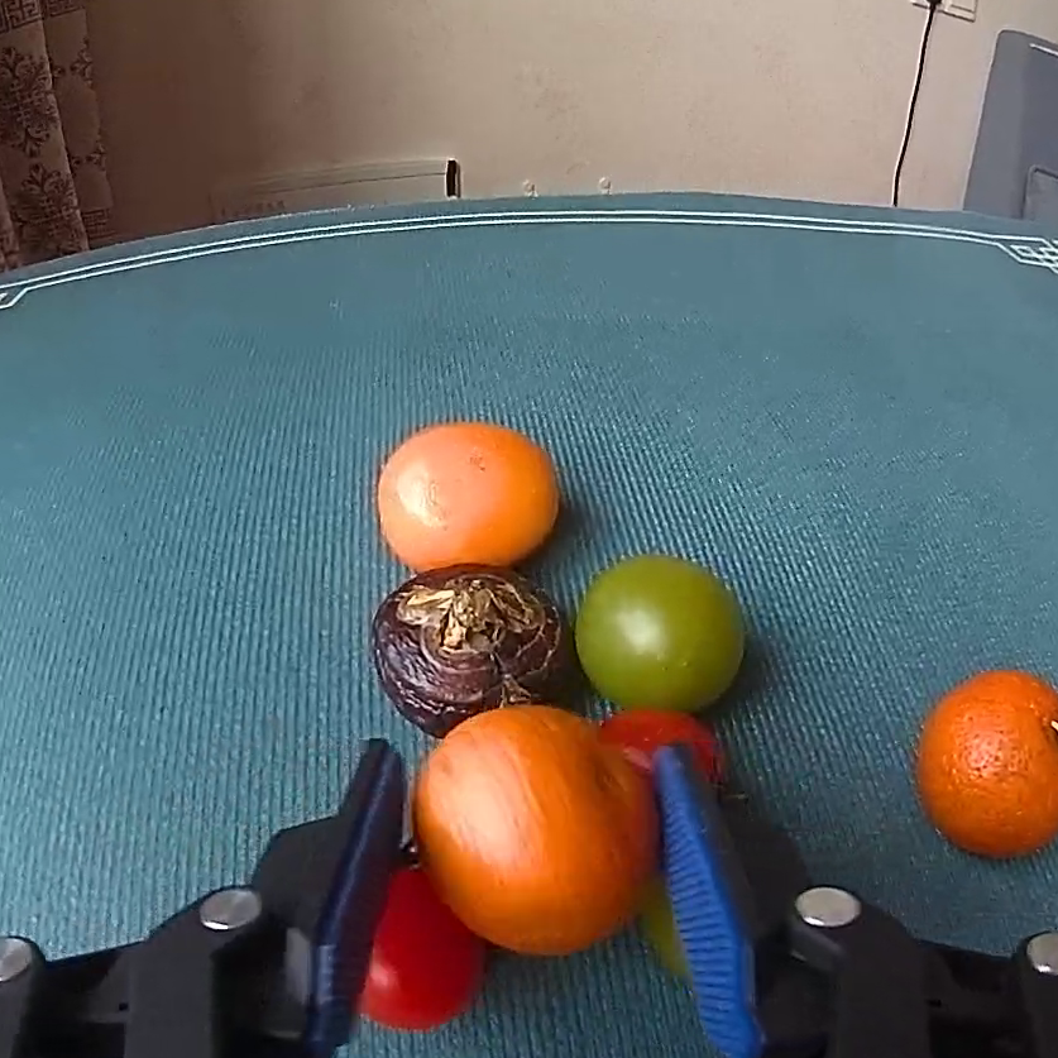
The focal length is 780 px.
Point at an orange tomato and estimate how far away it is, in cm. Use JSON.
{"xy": [532, 828], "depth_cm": 10.1}
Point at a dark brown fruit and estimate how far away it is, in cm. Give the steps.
Location: (469, 645)
Edges: (375, 674), (558, 612)
Size in the image = sqrt((558 - 375)^2 + (674 - 612)^2) = 193 px
Real size: about 3.9 cm
Distance from the camera = focal length * real size / size in the image = 780 * 3.9 / 193 = 15.8 cm
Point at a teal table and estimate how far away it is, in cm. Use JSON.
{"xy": [27, 563], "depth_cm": 18.0}
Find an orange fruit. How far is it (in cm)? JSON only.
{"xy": [469, 493], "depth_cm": 16.9}
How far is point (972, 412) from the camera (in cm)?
25.5
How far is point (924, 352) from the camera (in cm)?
28.3
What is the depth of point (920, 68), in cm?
116.1
